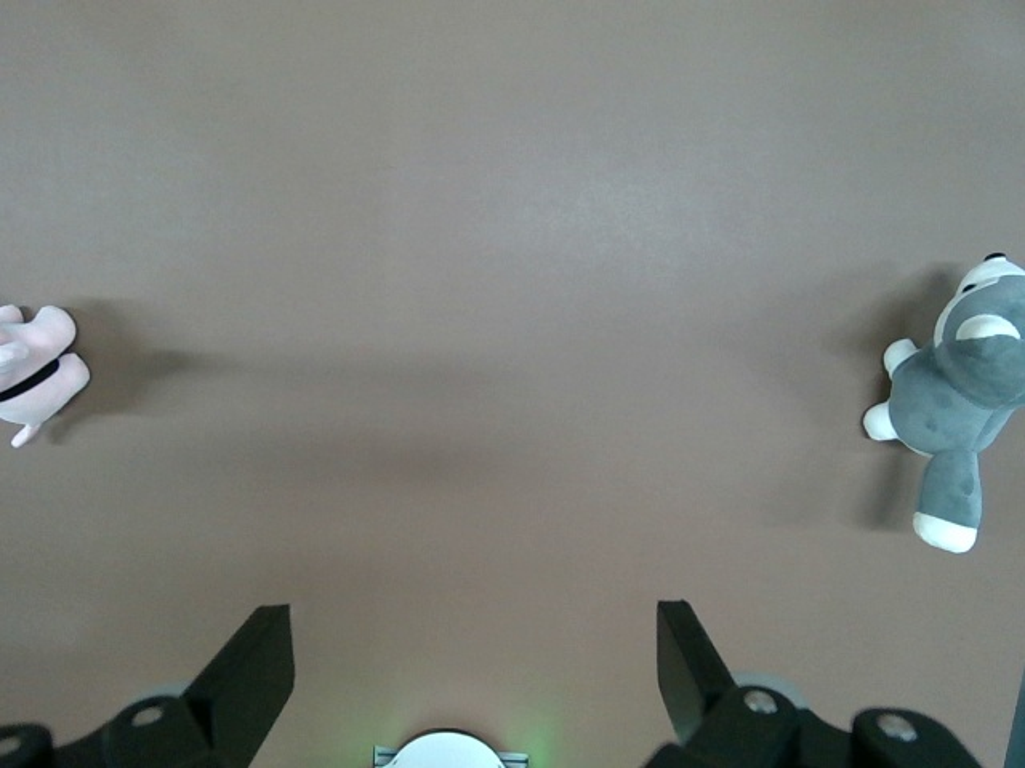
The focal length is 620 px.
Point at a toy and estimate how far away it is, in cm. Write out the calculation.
Position in the image: (40, 376)
Opposite edges: (44, 308), (44, 420)
Apparent span = 420 - 308 = 112 px
Physical span ≈ 11.4 cm
Depth = focal length × physical span / apparent span = 620 × 11.4 / 112 = 63.1 cm
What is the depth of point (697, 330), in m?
0.655
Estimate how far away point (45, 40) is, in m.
0.598
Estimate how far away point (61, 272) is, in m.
0.637
